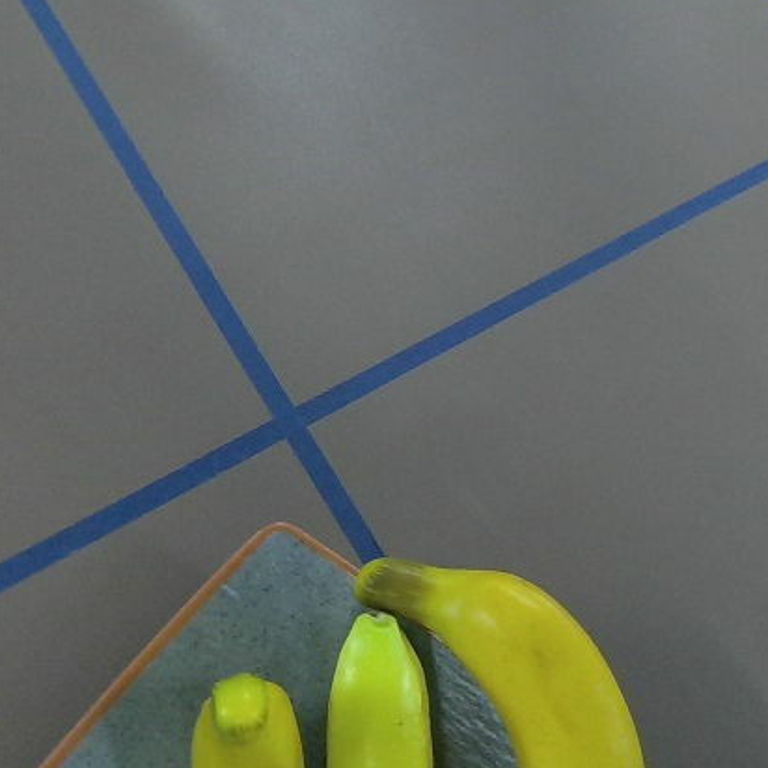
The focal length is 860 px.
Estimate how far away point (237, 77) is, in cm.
42.7
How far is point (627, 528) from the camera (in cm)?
39.8
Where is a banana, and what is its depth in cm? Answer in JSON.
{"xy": [377, 722], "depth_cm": 27.1}
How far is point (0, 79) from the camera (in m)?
0.40
